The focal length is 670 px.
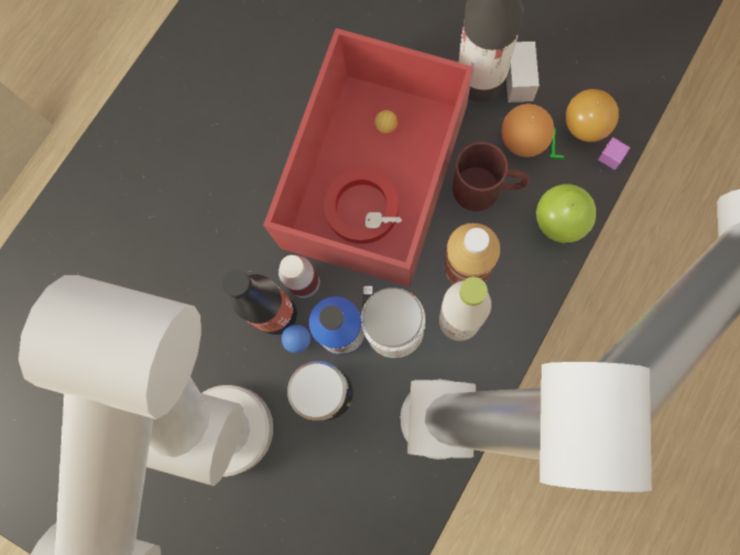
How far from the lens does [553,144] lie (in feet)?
3.319

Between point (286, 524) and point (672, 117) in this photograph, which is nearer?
point (286, 524)

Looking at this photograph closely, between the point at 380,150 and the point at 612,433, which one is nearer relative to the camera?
the point at 612,433

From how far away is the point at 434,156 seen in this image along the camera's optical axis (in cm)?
102.2

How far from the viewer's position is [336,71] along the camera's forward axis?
988 millimetres

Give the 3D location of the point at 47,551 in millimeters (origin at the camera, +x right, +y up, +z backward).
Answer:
(-312, -266, -677)

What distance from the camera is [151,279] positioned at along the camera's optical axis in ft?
3.323

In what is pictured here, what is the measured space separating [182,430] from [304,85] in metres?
0.603

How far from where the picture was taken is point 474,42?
892 mm

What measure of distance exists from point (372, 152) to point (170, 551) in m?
0.632

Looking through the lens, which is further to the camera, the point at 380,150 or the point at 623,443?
the point at 380,150

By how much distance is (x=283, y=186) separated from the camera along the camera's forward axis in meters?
0.903

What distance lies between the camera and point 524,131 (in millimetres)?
954

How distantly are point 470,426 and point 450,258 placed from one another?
283 millimetres

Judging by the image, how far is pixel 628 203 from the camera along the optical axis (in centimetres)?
191.2

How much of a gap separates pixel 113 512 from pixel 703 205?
1.803 metres

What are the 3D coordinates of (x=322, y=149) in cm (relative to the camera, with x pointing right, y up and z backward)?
(-7.3, 19.6, -103.6)
